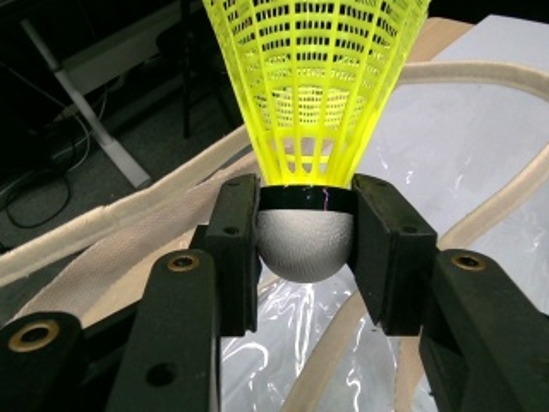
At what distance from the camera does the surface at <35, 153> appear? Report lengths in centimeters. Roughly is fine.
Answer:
150 cm.
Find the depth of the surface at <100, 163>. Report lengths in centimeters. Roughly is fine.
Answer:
158 cm.
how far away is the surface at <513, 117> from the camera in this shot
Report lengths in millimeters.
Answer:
413 mm.
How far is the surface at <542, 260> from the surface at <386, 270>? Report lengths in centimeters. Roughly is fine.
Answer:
31 cm.
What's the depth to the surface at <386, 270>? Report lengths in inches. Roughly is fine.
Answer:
3 in.
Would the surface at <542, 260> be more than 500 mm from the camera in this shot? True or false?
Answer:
False.
